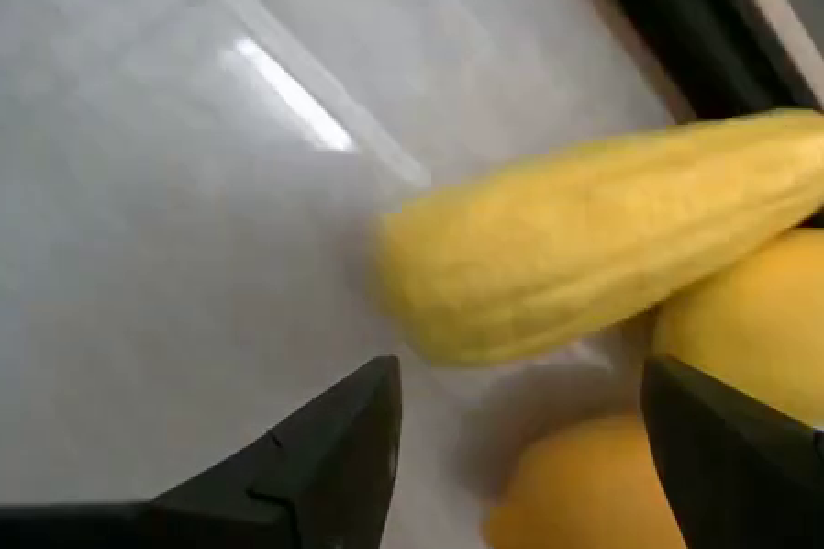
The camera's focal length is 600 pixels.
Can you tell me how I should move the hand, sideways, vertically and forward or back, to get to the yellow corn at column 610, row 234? right by 0.8 inches, then up by 0.9 inches, then forward by 0.9 inches
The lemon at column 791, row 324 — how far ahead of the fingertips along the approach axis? 1.5 inches
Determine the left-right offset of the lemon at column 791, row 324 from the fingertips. right by 2.8 inches
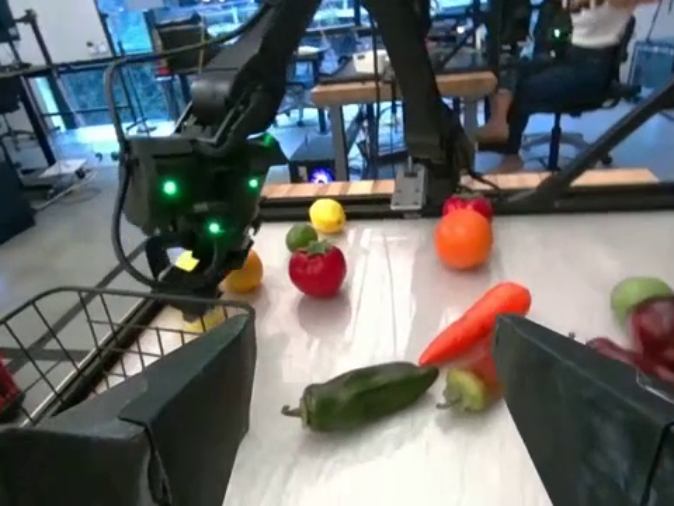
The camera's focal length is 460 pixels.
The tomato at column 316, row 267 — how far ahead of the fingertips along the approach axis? 15.9 inches
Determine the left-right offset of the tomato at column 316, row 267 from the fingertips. left by 1.2 inches
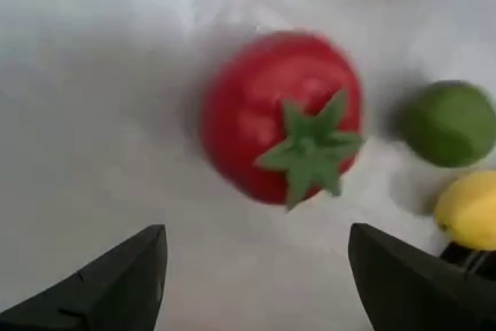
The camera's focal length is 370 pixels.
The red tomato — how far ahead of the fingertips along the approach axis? 1.9 inches
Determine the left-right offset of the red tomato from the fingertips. right by 0.5 inches
